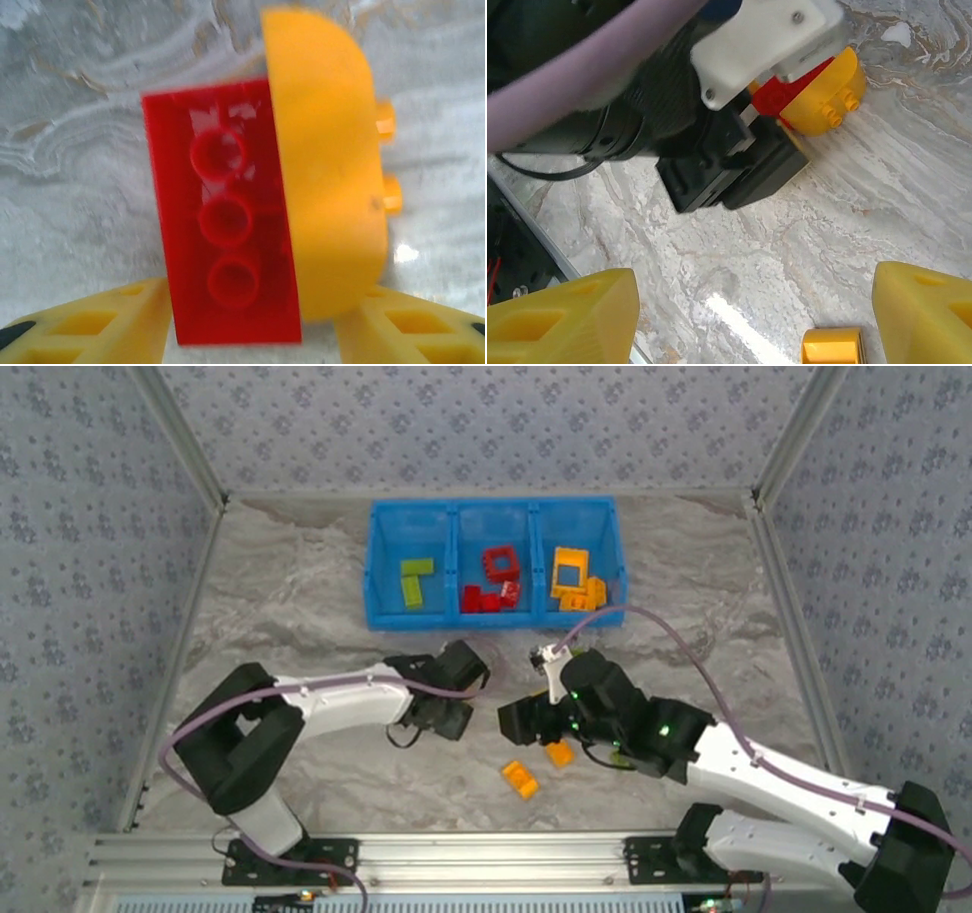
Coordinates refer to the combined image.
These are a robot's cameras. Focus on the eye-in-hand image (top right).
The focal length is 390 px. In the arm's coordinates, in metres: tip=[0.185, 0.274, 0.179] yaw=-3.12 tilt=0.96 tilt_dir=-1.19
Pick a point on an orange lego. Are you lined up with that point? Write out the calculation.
Orange lego: pixel (834, 360)
Going straight down, the gripper lands at: (883, 299)
Offset right in the picture ≈ -0.027 m
Offset up in the picture ≈ -0.030 m
Picture right, in the arm's axes = (cos(yaw), sin(yaw)) = (cos(-3.12), sin(-3.12)) = (-1.000, -0.022)
Picture up, in the arm's axes = (-sin(yaw), cos(yaw)) = (0.022, -1.000)
Move = offset right × picture right + offset up × picture up = -0.027 × (-1.000, -0.022) + (-0.030) × (0.022, -1.000) = (0.026, 0.031) m
New position = tip + move = (0.185, 0.274) + (0.026, 0.031) = (0.211, 0.305) m
Distance to move = √(0.026² + 0.031²) = 0.040 m
Lined up (within 0.02 m)? 0.040 ≥ 0.02, so no
